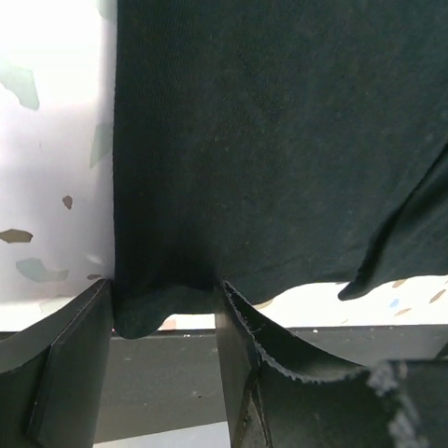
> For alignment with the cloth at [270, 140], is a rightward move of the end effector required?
Yes.
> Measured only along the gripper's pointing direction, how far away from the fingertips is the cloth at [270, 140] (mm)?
Approx. 20 mm.
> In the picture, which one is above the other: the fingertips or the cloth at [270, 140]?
The cloth at [270, 140].
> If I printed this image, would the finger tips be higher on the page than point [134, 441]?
Yes.
